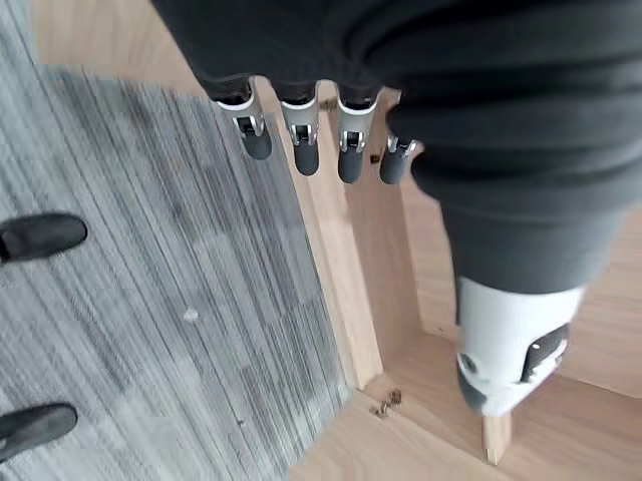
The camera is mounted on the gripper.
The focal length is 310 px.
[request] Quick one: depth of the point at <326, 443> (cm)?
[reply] 84.6
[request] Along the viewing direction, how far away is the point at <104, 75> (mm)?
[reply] 463
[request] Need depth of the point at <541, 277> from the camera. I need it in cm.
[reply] 6.7
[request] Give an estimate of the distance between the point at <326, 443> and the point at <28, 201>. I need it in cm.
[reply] 82.7
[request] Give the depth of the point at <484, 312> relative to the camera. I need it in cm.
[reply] 8.5
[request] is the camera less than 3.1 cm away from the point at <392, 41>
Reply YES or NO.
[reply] NO.
